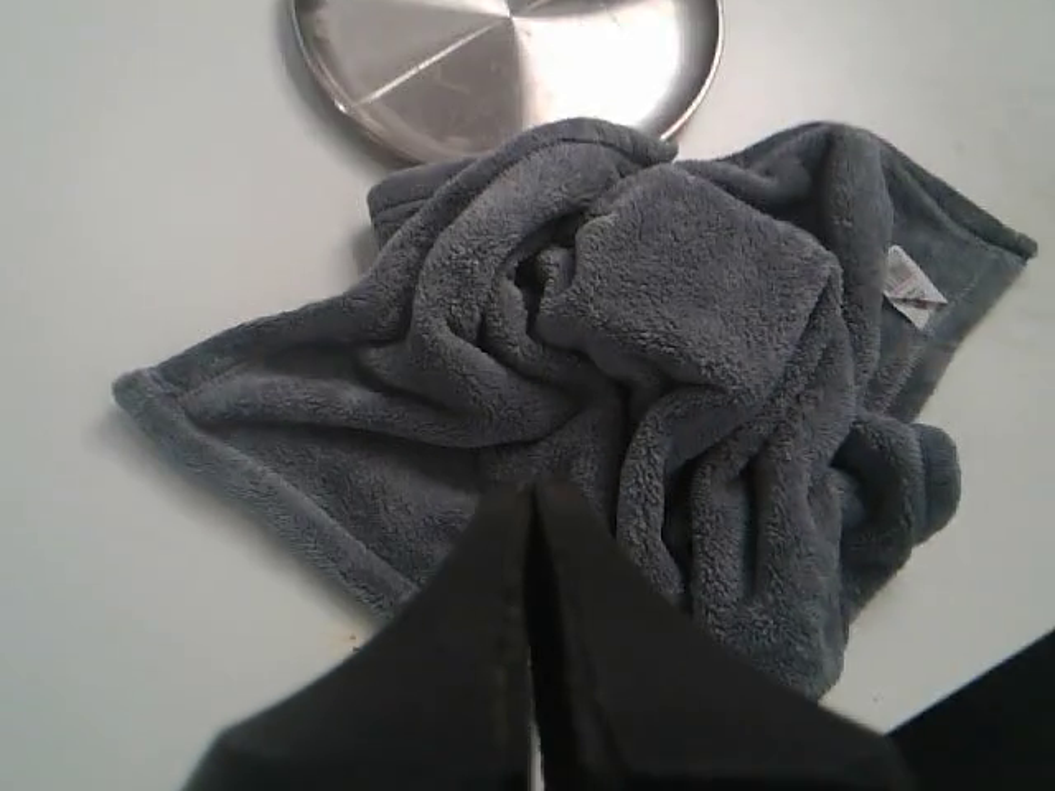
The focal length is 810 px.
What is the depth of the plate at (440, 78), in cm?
47.5
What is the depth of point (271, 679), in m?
0.36
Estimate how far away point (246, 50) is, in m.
0.47
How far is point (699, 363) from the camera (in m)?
0.34
